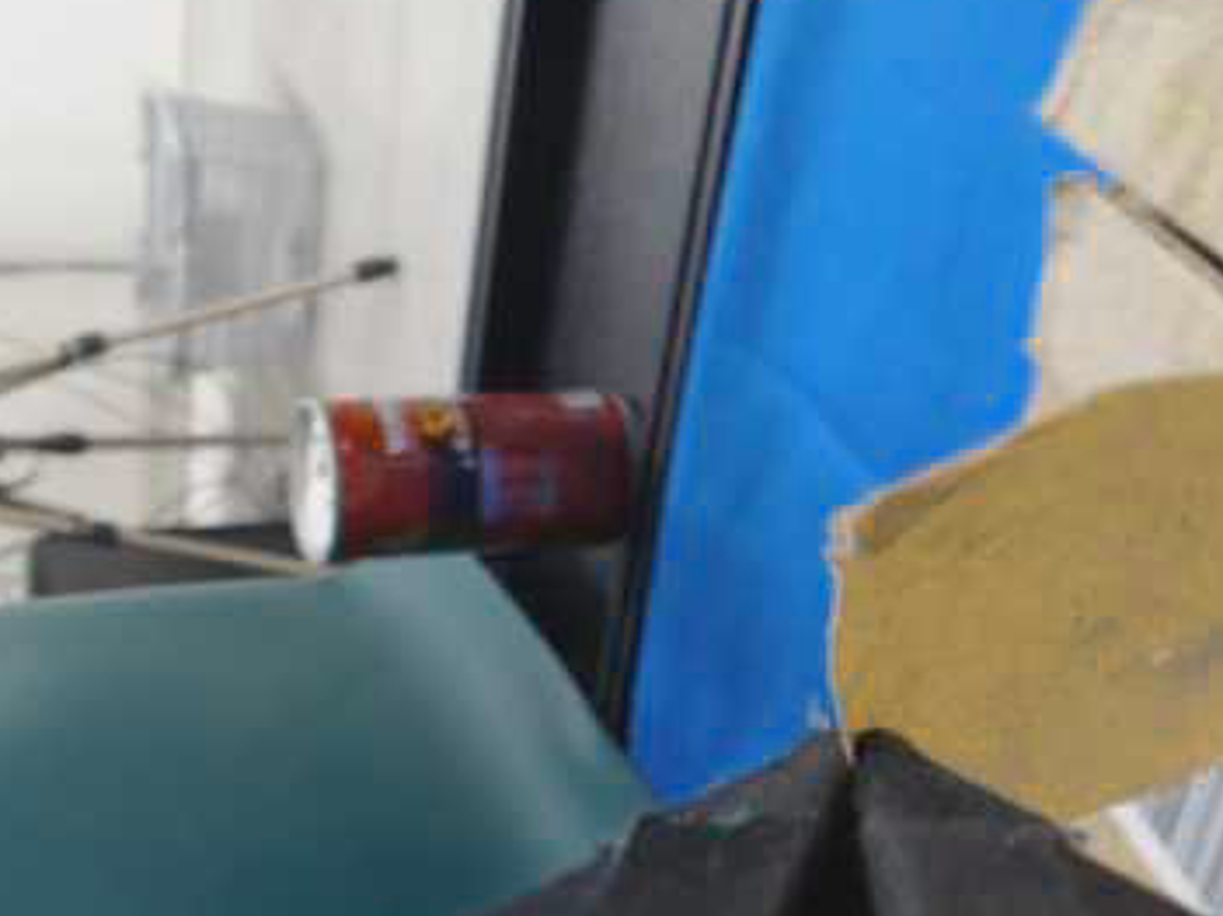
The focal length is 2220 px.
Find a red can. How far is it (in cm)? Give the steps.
Position in the image: (520, 468)
Opposite edges: (295, 481), (629, 466)
Size in the image = √((629 − 295)² + (481 − 466)²) = 334 px
Real size ≈ 6.6 cm
Depth = focal length × real size / size in the image = 2220 × 6.6 / 334 = 43.9 cm
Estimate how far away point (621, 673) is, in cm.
45.0
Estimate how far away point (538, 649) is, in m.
0.47
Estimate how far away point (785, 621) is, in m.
0.39
